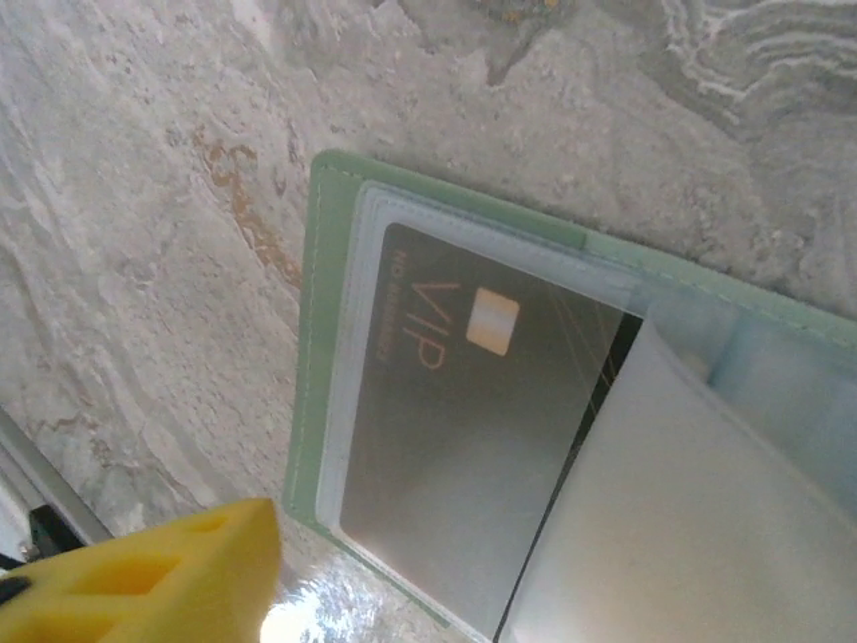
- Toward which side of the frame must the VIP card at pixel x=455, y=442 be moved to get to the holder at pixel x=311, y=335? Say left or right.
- left
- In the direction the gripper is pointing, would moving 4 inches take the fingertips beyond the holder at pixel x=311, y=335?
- yep
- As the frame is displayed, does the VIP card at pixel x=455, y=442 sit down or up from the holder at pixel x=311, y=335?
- down
